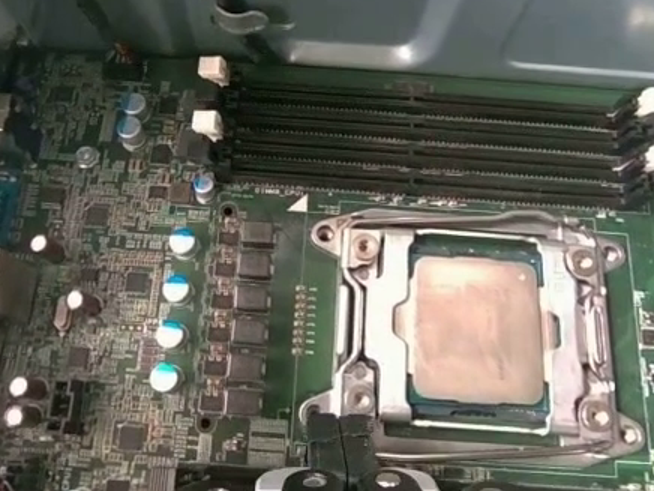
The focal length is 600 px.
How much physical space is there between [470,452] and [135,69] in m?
0.167

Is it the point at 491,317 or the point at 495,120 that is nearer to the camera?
the point at 491,317

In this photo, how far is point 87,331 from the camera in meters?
0.181

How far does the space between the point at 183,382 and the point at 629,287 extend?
5.69 inches

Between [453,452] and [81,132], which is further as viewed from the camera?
[81,132]

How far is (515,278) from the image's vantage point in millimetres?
187

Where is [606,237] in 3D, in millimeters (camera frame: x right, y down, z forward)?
(93, -3, 201)

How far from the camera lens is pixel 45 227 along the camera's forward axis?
18.9 cm

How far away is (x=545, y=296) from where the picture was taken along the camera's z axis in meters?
0.188

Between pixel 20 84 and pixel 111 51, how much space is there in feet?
0.109

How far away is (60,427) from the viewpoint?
16.4 centimetres

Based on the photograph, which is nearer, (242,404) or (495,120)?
(242,404)

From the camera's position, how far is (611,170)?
0.667 feet

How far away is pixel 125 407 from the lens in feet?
0.579

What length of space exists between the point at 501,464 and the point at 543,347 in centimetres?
3.6

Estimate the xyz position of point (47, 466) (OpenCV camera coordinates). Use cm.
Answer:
(-8.1, 6.4, 17.1)

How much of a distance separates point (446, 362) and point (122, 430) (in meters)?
0.097

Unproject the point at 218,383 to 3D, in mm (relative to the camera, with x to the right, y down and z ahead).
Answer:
(-33, 41, 180)

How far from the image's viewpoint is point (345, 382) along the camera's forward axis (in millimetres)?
178

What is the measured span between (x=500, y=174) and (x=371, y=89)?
5.3 cm

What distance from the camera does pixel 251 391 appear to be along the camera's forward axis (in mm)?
174
